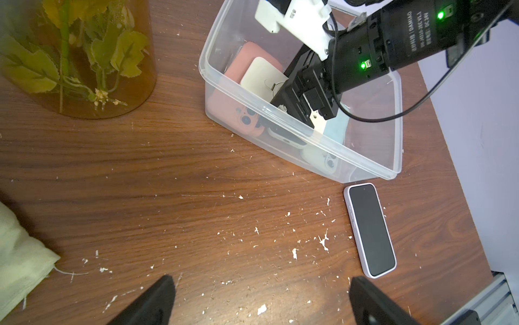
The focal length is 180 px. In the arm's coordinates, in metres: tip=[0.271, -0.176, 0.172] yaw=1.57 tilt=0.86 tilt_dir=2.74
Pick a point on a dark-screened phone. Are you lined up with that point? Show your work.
Dark-screened phone: pixel (370, 228)
Where the gripper would land, going straight down: (209, 251)
Error right in the image ≈ 0.281 m
Error up in the image ≈ 0.027 m
Image right, in the arm's axes = (cos(yaw), sin(yaw)) = (cos(1.57), sin(1.57)) = (0.001, 1.000)
Image up, in the arm's axes = (-sin(yaw), cos(yaw)) = (-1.000, 0.001)
Move = error right × image right + error up × image up = 0.281 × (0.001, 1.000) + 0.027 × (-1.000, 0.001) = (-0.027, 0.281) m
Goal = tip + move = (0.271, -0.176) + (-0.027, 0.281) = (0.244, 0.105) m
Length of the move = √((-0.027)² + 0.281²) = 0.282 m
Lined up (within 0.02 m)? 0.282 ≥ 0.02, so no
